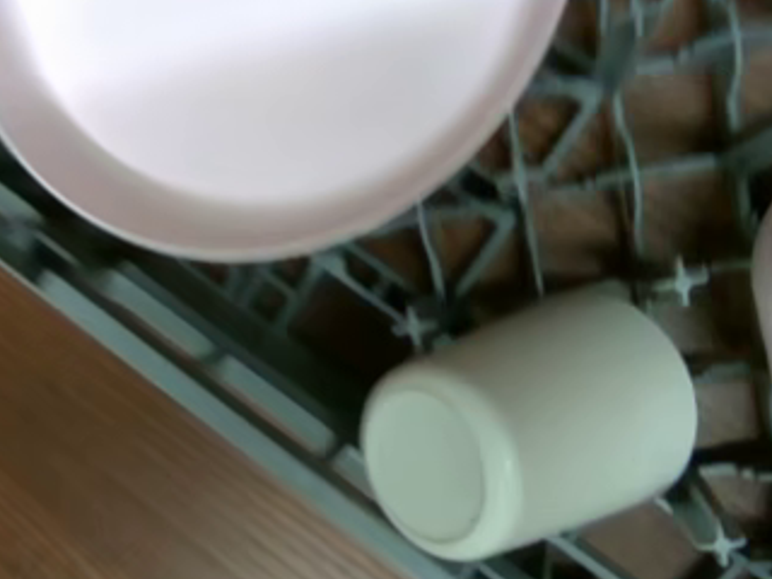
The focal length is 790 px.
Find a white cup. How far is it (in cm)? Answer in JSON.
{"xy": [531, 425], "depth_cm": 21.1}
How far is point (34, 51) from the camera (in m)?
0.25
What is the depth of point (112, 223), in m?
0.23
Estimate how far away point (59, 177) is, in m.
0.24
